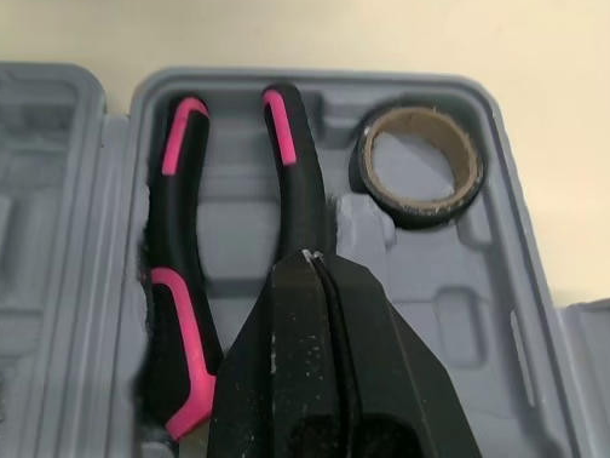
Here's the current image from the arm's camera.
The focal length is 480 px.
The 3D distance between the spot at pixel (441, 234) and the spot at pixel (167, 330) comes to 8.8 cm.
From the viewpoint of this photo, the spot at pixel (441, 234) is 15.1 cm away.
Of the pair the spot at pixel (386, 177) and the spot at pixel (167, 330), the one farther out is the spot at pixel (386, 177).
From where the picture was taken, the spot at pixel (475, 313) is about 14.3 cm away.
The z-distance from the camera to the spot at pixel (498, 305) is 14.4 cm.
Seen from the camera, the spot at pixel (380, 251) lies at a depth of 13.7 cm.
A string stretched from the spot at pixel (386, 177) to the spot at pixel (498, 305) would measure 5.1 cm.
